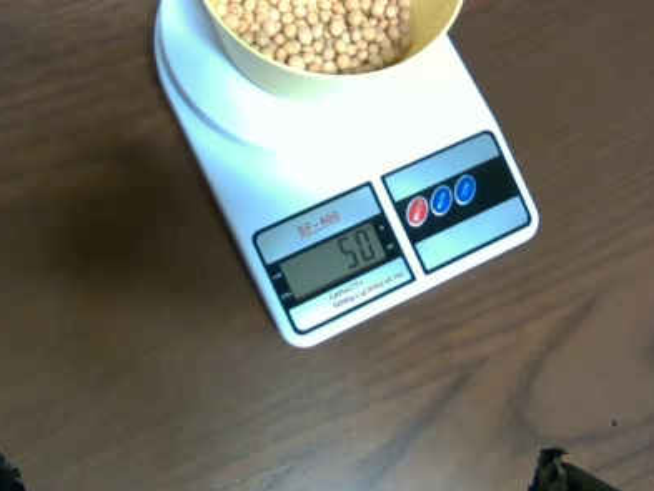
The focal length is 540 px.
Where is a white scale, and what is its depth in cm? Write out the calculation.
Position in the image: (370, 190)
Edges: (209, 186), (464, 66)
Span in the image = √((464 - 209)² + (186 - 66)²) = 282 px
Real span ≈ 15.1 cm
Depth = focal length · real span / span in the image = 540 · 15.1 / 282 = 28.9 cm
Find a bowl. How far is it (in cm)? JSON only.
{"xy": [293, 84], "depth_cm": 22.7}
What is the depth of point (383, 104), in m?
0.276
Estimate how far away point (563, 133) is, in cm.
31.2
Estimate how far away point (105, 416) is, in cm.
26.5
